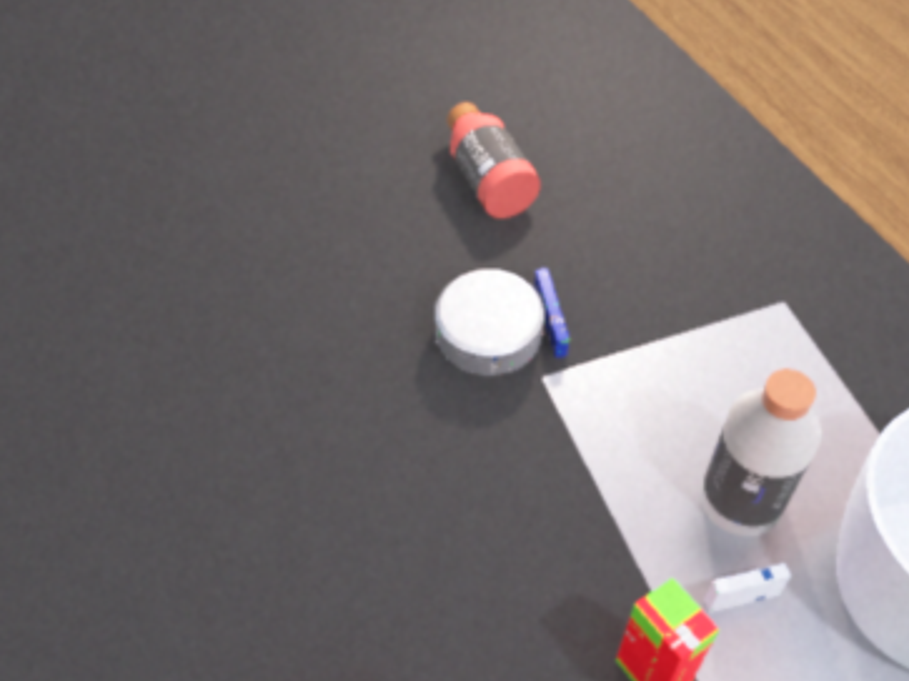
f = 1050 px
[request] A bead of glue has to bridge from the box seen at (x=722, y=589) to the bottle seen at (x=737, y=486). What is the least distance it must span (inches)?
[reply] 1.4 inches
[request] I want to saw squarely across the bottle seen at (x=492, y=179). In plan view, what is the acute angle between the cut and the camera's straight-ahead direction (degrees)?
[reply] 67 deg
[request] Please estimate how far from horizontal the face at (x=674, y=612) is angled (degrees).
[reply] 0 deg
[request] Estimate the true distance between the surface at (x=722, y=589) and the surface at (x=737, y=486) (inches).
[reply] 2.7 inches
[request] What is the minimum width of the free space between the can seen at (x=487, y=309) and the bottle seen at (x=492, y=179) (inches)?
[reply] 3.1 inches
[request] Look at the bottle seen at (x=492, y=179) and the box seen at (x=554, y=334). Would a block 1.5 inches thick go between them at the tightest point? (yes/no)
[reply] yes
